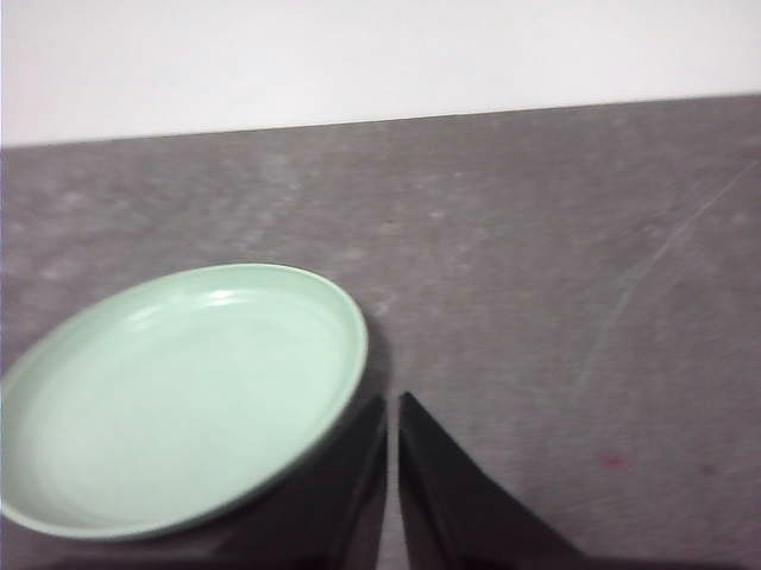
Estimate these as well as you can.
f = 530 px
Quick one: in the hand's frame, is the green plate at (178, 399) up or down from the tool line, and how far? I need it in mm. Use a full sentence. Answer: The up/down move of the end effector in its own frame that lines it up with the green plate at (178, 399) is 100mm down.
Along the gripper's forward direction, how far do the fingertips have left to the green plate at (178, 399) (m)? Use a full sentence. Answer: Depth-wise, along the approach, the green plate at (178, 399) lies in front of the fingers by 0.157m.
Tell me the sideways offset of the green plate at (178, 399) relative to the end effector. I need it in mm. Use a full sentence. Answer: The lateral shift required before the jaws line up with the green plate at (178, 399) is 120mm left.
